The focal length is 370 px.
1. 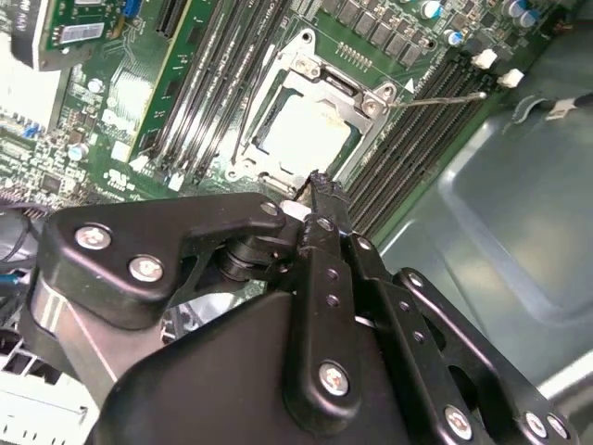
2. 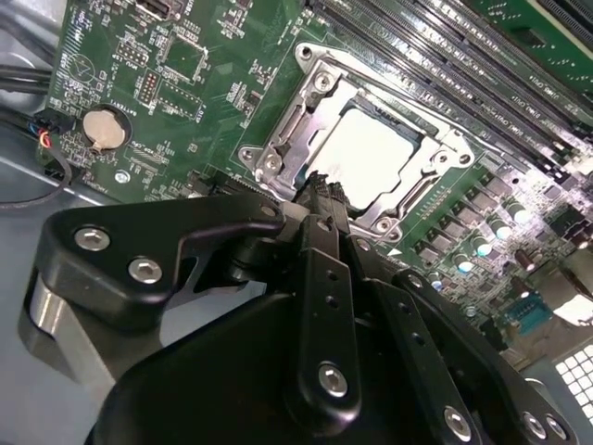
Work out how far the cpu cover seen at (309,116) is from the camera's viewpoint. Approximately 16.8cm
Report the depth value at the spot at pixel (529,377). Approximately 22.2cm
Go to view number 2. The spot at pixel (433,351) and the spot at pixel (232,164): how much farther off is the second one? Approximately 10.9cm
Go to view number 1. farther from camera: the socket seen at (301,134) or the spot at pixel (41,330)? The socket seen at (301,134)
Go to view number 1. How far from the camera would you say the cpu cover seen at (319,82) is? Approximately 20.8cm
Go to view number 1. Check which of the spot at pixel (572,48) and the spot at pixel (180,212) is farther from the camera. The spot at pixel (572,48)
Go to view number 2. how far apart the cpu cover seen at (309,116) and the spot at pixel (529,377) Approximately 20.5cm
